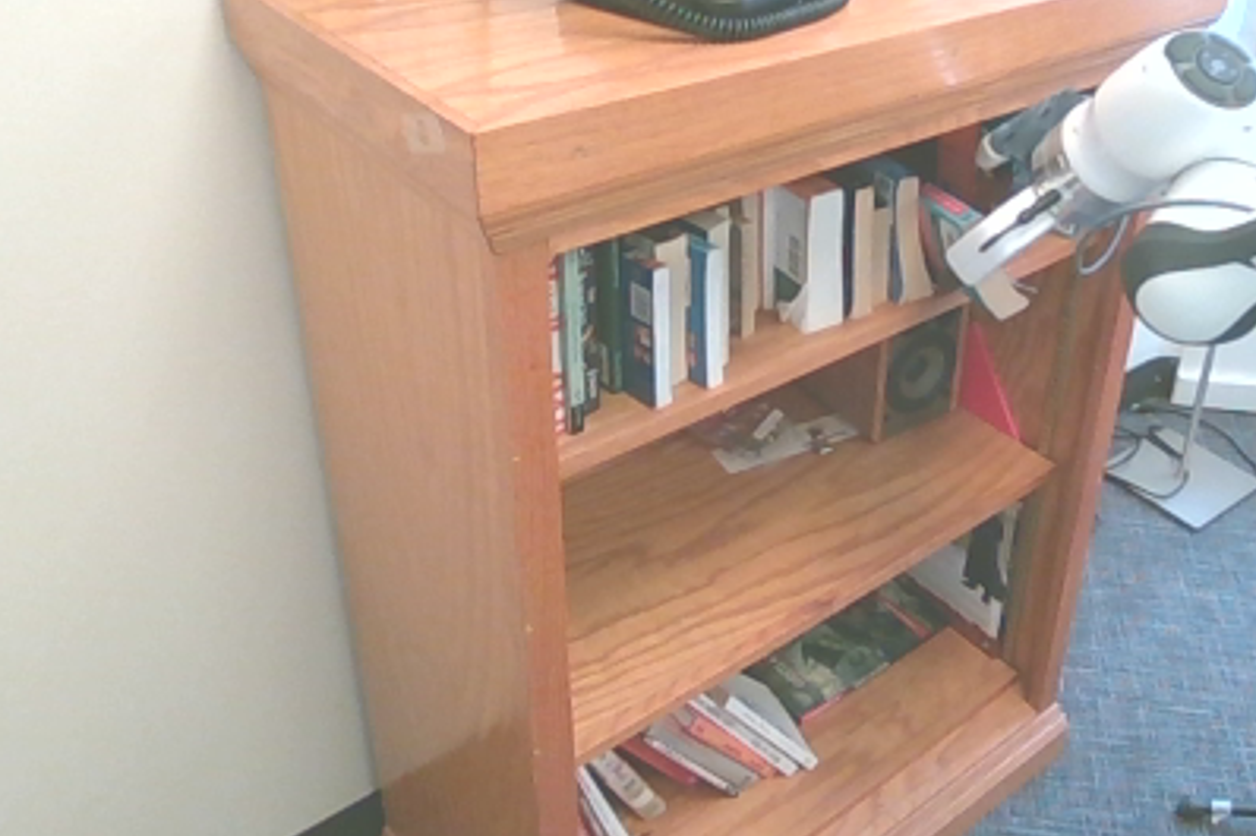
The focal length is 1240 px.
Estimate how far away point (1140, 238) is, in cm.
85.4
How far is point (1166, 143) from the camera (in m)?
0.870
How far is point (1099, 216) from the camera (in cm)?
96.3
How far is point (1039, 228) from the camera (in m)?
0.969
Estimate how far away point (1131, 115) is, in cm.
87.6
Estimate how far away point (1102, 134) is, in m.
0.904
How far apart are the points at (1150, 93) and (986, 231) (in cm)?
17.2
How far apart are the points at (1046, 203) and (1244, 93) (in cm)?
17.3
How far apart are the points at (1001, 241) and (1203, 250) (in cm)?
17.8
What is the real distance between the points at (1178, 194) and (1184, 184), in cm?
1.2
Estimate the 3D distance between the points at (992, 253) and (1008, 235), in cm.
2.9
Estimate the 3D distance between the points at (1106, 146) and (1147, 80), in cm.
6.3
